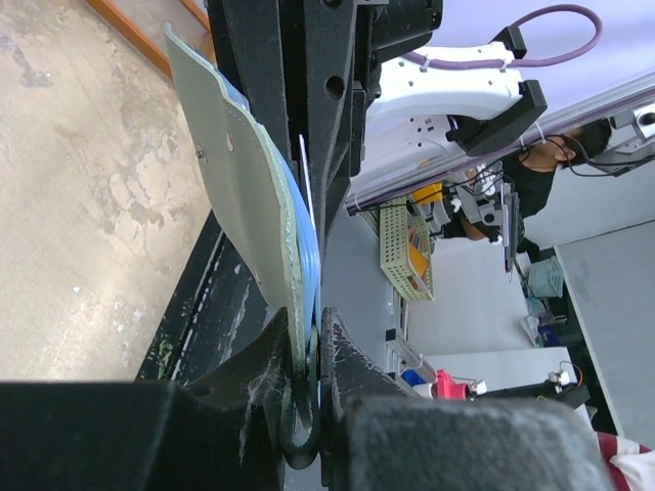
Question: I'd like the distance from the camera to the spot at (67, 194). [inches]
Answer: 16.1 in

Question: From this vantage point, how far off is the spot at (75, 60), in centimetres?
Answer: 46.2 cm

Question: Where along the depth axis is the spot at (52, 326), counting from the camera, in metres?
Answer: 0.363 m

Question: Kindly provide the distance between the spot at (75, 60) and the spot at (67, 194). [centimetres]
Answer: 17.5 cm

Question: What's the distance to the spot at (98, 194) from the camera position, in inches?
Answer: 17.3 in

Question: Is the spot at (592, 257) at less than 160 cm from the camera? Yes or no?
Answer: No

